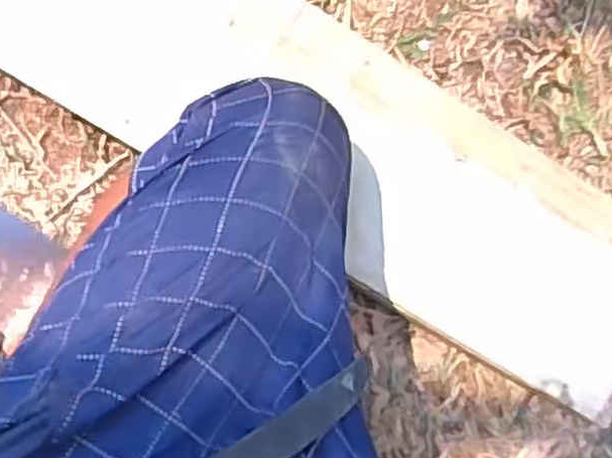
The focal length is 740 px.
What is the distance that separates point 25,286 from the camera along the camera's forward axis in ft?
2.15

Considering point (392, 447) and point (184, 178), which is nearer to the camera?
point (184, 178)

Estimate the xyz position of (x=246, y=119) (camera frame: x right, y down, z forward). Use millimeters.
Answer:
(-45, -80, 535)

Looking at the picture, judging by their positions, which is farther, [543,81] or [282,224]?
[543,81]

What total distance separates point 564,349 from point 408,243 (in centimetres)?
18.9

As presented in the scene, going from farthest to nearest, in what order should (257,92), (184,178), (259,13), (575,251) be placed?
1. (575,251)
2. (259,13)
3. (257,92)
4. (184,178)

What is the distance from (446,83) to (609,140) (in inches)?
7.77

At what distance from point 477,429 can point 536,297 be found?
0.518ft

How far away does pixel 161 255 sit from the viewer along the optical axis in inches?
18.15

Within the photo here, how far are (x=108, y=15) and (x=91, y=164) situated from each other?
0.488 feet

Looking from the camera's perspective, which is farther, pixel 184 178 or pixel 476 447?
pixel 476 447

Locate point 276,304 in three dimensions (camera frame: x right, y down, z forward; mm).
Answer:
(-22, 50, 497)

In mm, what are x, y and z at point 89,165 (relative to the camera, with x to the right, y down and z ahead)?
(-208, -61, 685)

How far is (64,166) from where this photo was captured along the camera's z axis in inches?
26.75

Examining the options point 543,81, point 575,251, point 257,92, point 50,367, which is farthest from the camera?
point 543,81

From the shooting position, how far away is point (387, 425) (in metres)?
0.79

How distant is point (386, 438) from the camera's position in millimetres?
785

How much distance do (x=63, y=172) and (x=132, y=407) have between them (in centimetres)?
32.6

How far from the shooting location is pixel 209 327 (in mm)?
448

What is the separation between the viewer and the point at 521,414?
83.8 centimetres

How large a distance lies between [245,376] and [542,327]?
1.319 ft

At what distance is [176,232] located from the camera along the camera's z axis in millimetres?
470

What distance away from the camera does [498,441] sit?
2.722 ft
